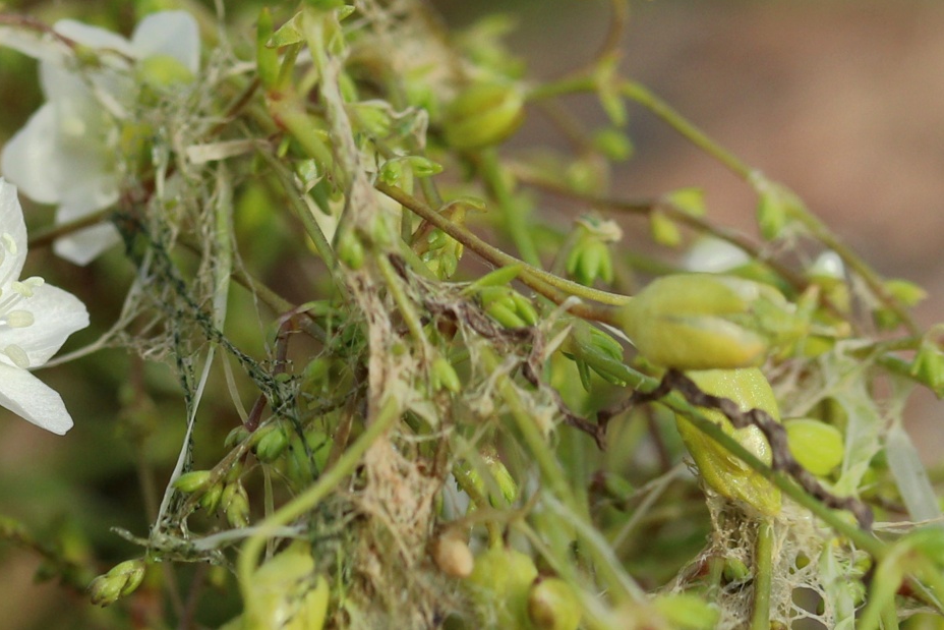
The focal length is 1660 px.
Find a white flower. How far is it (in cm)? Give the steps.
Pixel: (95, 118)
Opposite edges: (53, 249), (146, 16)
Size in pixels = √((146 − 53)² + (249 − 16)²) = 251 px
Real size ≈ 1.1 cm
Depth = focal length × real size ÷ size in pixels = 1660 × 1.1 ÷ 251 = 7.3 cm
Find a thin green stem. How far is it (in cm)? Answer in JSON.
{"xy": [314, 492], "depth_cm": 5.0}
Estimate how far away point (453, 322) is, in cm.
5.6
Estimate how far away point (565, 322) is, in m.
0.057
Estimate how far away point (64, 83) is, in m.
0.071
